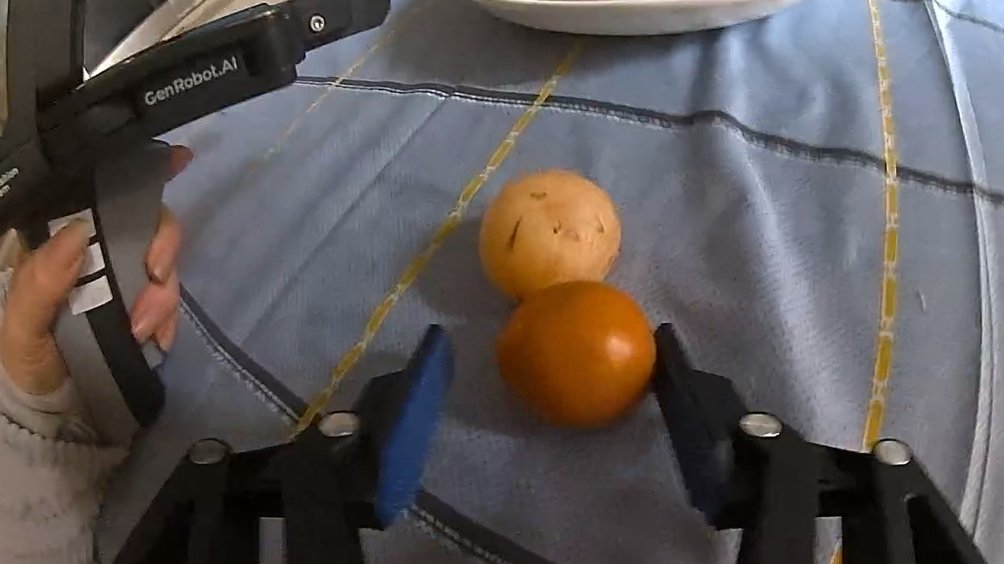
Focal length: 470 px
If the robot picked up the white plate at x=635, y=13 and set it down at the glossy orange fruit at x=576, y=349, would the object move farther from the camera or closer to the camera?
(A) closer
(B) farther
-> (A)
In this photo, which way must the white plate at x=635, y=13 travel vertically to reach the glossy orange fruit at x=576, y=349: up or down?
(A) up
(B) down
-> (B)
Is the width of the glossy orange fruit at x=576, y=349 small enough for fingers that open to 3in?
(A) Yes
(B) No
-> (A)
